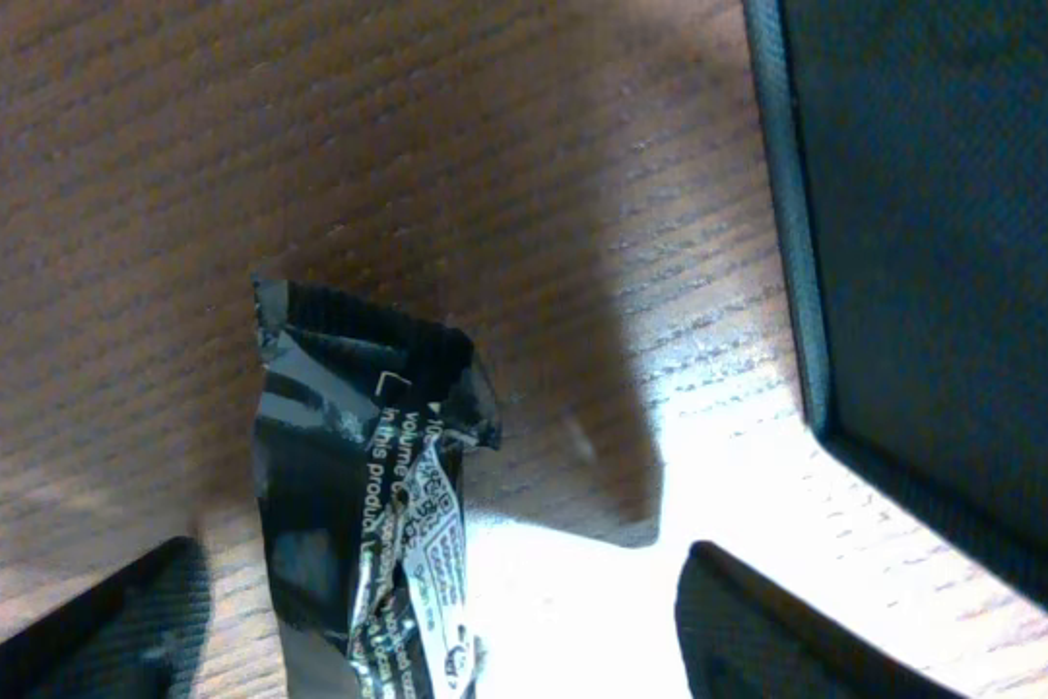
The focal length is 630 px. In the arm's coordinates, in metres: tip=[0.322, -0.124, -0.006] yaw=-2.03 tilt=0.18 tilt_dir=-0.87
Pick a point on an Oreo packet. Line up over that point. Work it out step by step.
Oreo packet: pixel (379, 406)
Where the gripper would land: (432, 574)
Gap right in the image: about -0.007 m
Gap up in the image: about 0.034 m
Image right, in the arm's axes = (cos(yaw), sin(yaw)) = (cos(-2.03), sin(-2.03)) = (-0.443, -0.896)
Image up, in the arm's axes = (-sin(yaw), cos(yaw)) = (0.896, -0.443)
Move = gap right * image right + gap up * image up = -0.007 * (-0.443, -0.896) + 0.034 * (0.896, -0.443) = (0.034, -0.009) m
Target = tip + move = (0.322, -0.124) + (0.034, -0.009) = (0.356, -0.133) m
Length of the move = sqrt(0.034^2 + (-0.009)^2) = 0.035 m
Lined up before moving (within 0.02 m)? 0.035 >= 0.02, so no
